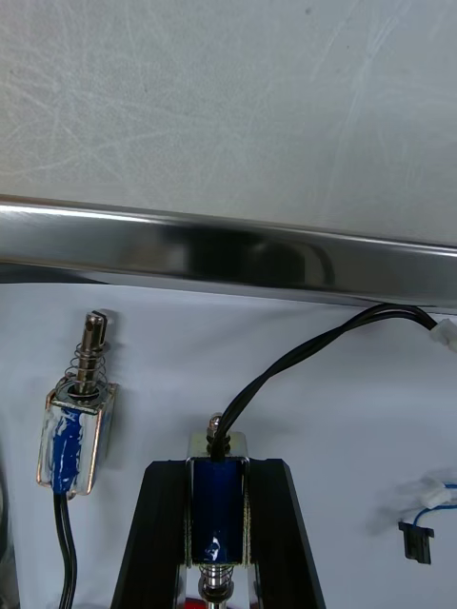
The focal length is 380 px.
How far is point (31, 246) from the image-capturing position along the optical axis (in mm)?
69

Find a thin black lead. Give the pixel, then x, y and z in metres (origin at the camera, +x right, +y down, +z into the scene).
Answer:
(286, 366), at (0.019, 0.021, 0.108)

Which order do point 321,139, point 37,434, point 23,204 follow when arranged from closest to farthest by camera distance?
point 23,204 → point 321,139 → point 37,434

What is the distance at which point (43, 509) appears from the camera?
12.2 cm

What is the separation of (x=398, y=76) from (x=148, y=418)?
0.113 meters

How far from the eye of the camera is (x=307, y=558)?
0.230ft

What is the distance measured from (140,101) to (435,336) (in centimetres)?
10.2

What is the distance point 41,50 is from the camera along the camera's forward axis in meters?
0.085

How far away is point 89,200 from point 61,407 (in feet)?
0.179

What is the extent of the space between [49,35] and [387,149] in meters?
0.085

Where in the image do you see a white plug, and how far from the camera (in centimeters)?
[442,334], 10.7 centimeters

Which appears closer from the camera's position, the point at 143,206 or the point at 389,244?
the point at 389,244

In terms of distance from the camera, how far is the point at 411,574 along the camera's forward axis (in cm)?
13.8

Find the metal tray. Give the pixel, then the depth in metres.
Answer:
[228,253], 0.071 metres

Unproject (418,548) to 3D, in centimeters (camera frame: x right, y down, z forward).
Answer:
(6.5, 8.3, 12.1)

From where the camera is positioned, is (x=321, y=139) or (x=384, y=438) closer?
(x=321, y=139)

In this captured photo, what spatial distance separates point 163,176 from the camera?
0.308ft

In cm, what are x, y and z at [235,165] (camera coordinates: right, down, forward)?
(0.4, -3.3, 9.4)

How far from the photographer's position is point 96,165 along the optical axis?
0.304 ft

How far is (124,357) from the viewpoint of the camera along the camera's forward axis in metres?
0.106
